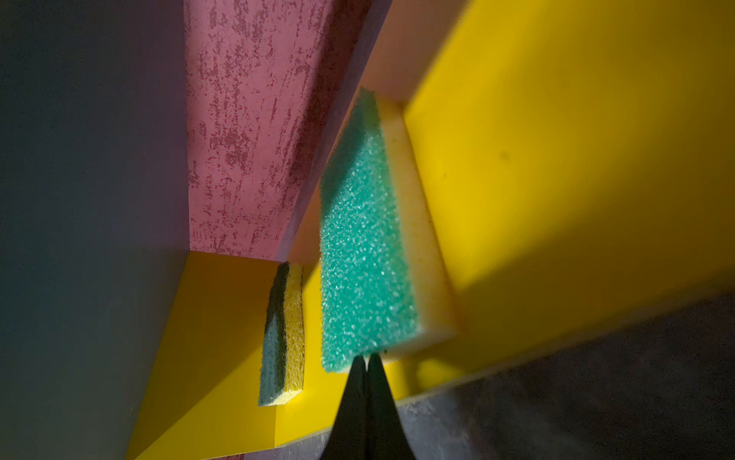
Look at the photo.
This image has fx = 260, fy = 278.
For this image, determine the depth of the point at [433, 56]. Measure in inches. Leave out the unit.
4.5
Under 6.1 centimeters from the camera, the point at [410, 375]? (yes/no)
No
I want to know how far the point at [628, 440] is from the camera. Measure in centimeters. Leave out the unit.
5.2
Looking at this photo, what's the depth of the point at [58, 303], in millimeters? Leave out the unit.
106
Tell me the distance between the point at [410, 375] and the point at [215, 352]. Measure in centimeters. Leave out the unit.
26.0
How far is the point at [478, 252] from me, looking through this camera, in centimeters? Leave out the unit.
7.7
